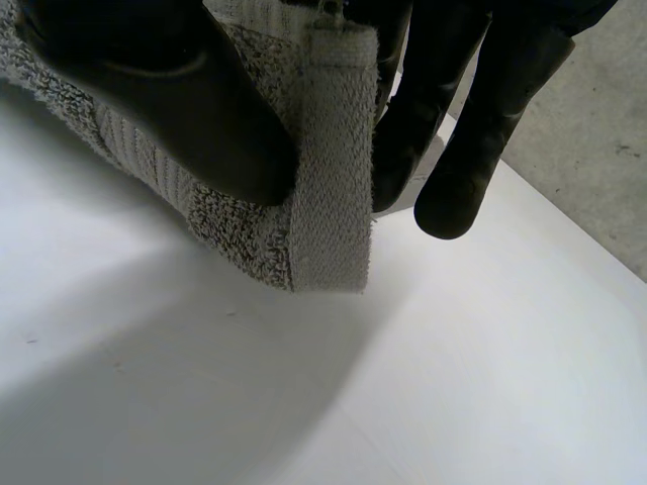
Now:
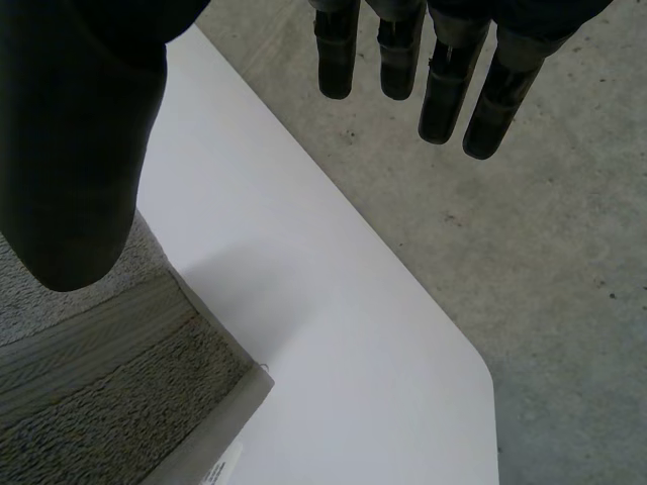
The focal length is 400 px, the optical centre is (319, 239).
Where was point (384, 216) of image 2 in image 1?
[534, 160]
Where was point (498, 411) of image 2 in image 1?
out of view
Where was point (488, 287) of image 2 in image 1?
out of view
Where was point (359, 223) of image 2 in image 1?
[505, 170]
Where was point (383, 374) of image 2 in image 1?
[580, 314]
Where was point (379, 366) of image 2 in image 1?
[573, 305]
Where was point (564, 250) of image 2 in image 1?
out of view
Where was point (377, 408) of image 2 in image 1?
[586, 348]
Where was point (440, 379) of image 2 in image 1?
[643, 331]
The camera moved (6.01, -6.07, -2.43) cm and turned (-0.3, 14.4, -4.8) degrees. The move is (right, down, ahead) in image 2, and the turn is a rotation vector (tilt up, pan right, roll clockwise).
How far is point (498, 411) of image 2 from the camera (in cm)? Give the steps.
In image 1: out of view, so can't triangulate
Depth: about 67.6 cm
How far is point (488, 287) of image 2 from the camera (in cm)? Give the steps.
In image 1: out of view, so can't triangulate
Depth: about 62.5 cm
